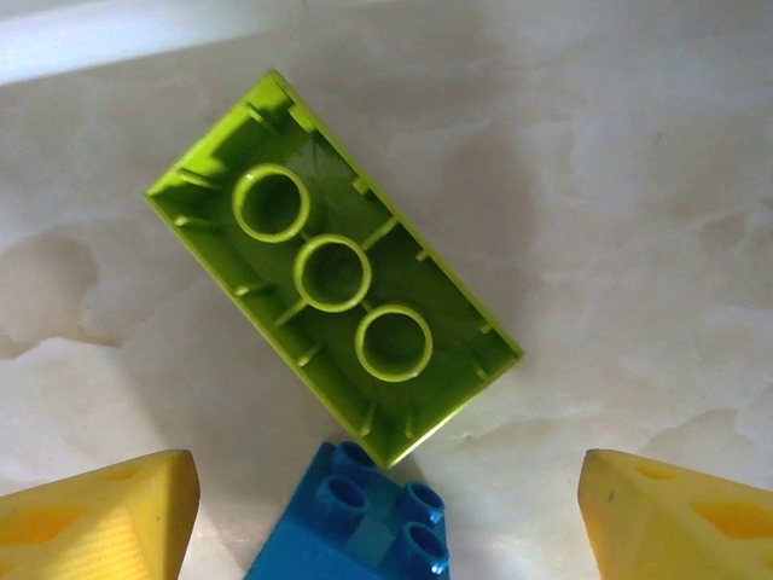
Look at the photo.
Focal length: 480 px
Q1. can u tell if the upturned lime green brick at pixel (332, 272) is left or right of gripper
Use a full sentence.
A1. To center on the upturned lime green brick at pixel (332, 272), the arm must translate left.

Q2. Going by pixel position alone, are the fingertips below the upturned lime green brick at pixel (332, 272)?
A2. Yes.

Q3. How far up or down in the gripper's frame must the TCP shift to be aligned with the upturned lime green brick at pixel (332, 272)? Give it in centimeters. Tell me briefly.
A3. Move the gripper 3.5 cm up.

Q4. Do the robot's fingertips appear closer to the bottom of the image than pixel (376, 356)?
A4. Yes.

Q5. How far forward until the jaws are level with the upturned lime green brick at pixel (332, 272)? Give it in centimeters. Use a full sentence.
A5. In the gripper's forward direction, the gap from the tips to the upturned lime green brick at pixel (332, 272) measures 2.0 cm.

